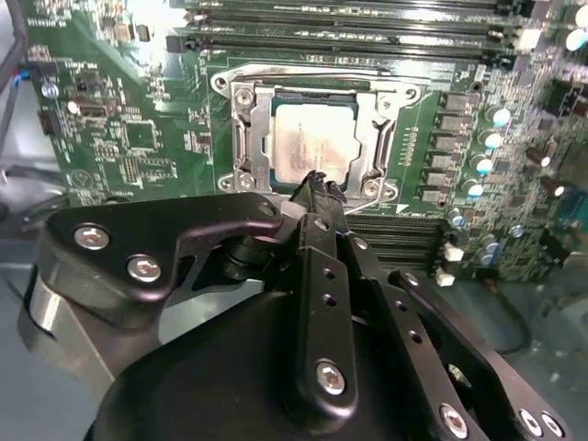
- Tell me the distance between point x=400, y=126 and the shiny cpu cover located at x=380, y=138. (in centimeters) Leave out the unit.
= 1.3
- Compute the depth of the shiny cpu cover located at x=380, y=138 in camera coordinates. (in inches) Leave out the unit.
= 7.3
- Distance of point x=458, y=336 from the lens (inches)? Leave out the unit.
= 3.8
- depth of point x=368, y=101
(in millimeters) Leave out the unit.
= 176
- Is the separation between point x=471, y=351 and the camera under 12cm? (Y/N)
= Y
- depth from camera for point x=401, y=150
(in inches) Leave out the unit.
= 7.7
